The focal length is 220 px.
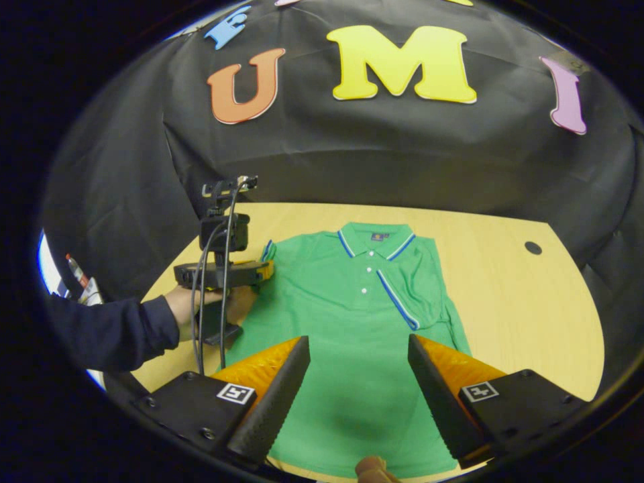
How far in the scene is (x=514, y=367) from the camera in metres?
0.17

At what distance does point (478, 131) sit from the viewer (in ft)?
1.15

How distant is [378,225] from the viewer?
523 mm

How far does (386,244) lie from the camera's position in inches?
18.23

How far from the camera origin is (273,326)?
1.089 feet

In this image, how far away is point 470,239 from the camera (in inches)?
17.01

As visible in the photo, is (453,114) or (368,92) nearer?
(453,114)

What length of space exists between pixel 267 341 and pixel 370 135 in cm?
56.0

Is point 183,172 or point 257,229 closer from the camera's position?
point 257,229

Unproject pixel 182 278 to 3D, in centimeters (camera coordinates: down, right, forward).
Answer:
(5.4, -19.4, 24.6)

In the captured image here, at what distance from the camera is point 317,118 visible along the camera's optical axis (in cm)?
49.3

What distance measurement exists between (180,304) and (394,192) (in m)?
0.58

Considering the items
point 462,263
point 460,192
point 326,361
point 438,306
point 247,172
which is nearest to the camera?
point 326,361

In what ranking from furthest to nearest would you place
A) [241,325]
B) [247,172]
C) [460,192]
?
[247,172] > [460,192] > [241,325]

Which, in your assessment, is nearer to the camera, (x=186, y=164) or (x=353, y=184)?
(x=353, y=184)

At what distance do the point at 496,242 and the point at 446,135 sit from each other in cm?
32.9

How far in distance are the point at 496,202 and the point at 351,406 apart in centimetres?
65.6

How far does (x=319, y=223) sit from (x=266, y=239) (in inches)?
5.90

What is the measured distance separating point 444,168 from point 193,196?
94.3 cm

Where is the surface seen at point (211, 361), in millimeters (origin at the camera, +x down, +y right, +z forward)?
(229, -204, 281)

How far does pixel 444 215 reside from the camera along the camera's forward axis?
527 millimetres

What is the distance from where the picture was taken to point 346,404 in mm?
209

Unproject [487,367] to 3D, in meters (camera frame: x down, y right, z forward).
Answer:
(0.077, 0.084, 0.069)
